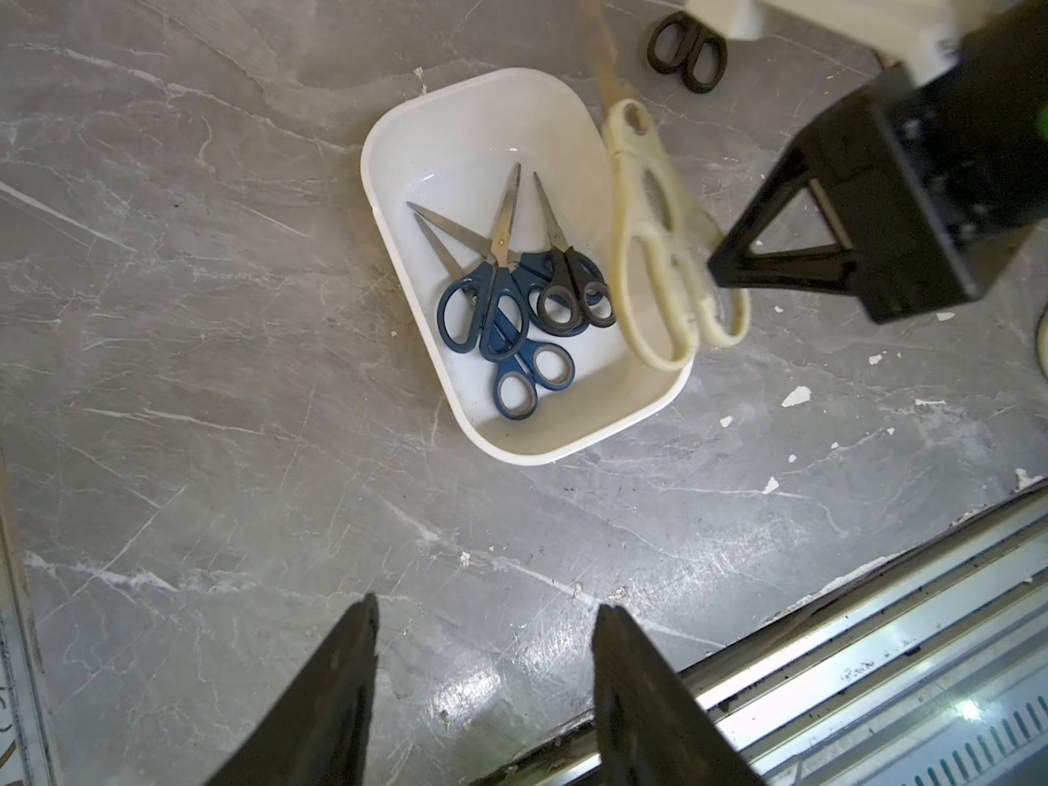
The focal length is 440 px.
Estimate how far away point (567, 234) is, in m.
0.36
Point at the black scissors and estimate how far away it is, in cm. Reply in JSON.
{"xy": [696, 37], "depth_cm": 39.4}
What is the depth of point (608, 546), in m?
0.32
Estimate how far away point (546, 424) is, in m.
0.33
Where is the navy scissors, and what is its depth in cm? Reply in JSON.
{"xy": [486, 285], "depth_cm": 33.0}
